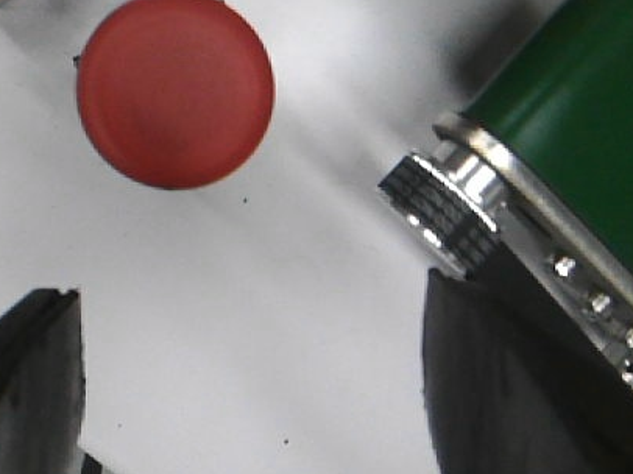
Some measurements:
- Camera distance of point column 130, row 317?
- Approximately 235 mm.
- Who is nearer to the camera, point column 583, row 373 or point column 212, row 209?
- Point column 583, row 373.
- From the camera's point of view, is point column 579, row 180 more than 340 mm away? True or false?
- False.
- Find the distance between point column 594, row 83 and the camera.
- Approximately 170 mm.
- Under 400 mm from the camera, point column 446, row 100? True or false?
- True.
